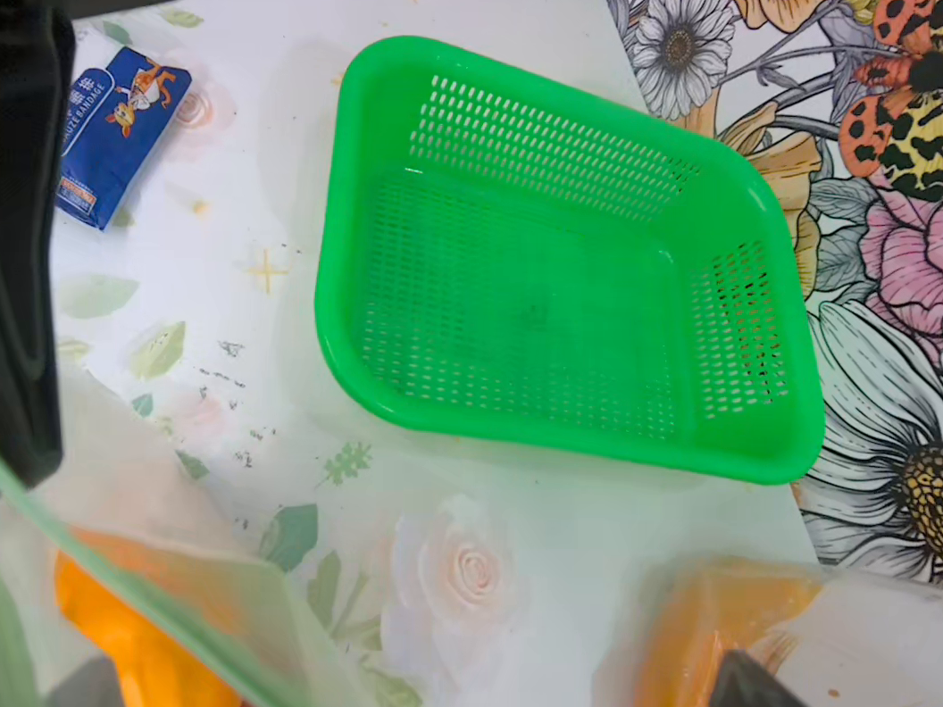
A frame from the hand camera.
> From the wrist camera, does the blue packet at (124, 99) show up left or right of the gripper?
Left
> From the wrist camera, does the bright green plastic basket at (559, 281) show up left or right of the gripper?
Right
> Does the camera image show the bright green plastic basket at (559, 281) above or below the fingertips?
Above
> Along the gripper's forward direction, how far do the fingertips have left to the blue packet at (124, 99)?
35.3 cm
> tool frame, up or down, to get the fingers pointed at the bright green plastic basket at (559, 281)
Down
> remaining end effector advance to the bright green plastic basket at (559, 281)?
40.9 cm
